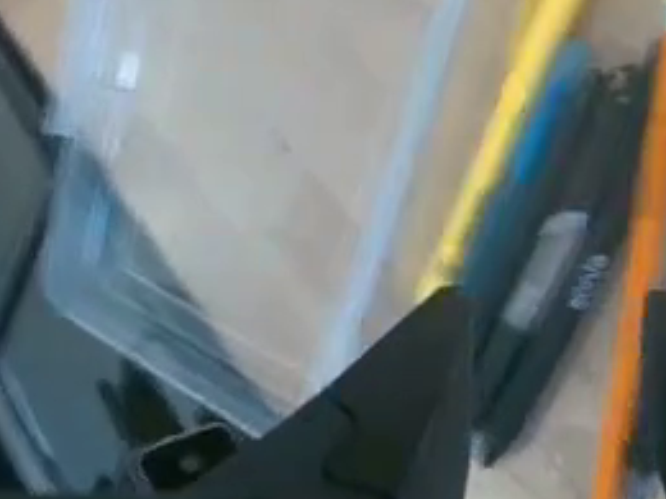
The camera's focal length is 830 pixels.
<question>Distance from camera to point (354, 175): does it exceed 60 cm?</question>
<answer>No.</answer>
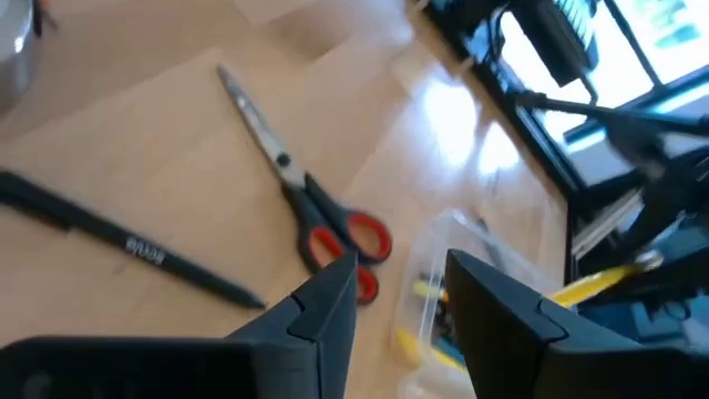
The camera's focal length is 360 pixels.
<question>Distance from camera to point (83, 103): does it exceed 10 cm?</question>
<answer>Yes.</answer>
